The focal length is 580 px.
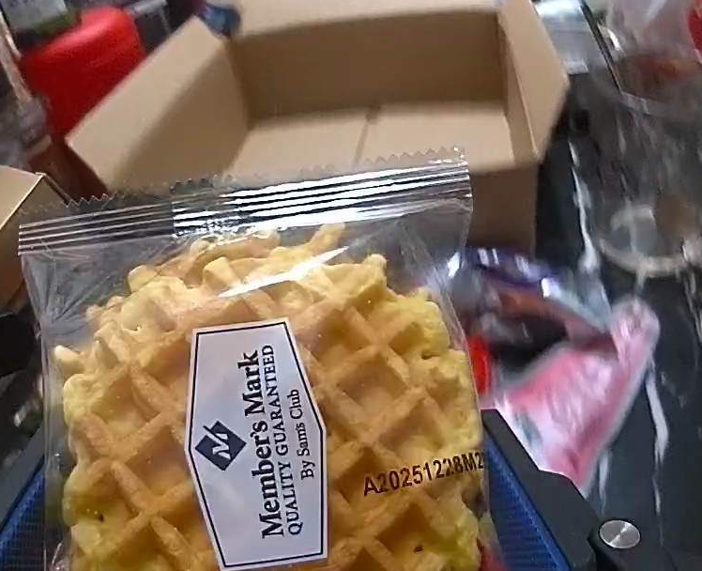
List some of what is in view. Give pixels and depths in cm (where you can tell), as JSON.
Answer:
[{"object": "open cardboard box", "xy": [384, 104], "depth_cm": 49.2}, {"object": "glass mug", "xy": [665, 170]}, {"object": "waffle packet", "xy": [262, 442], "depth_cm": 9.2}]

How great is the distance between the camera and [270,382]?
96mm

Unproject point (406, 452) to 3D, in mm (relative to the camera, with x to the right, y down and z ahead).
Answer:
(10, 29, 99)

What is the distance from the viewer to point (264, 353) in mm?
98

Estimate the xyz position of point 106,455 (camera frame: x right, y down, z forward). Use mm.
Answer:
(-42, 31, 93)

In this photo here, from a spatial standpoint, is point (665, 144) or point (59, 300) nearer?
point (59, 300)

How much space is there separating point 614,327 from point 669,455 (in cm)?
7.0

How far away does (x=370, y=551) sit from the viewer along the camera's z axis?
0.090 meters

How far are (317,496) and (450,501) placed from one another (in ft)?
0.082

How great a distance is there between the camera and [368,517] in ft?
0.305

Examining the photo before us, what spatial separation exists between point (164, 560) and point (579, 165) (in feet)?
1.274

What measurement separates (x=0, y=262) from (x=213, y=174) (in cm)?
30.6

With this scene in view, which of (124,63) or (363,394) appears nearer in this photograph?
(363,394)

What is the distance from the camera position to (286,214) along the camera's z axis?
0.407 ft

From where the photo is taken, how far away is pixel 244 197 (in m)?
0.127

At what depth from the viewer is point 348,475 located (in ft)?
0.310

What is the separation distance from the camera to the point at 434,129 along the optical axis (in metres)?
0.453

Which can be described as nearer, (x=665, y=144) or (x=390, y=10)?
(x=665, y=144)
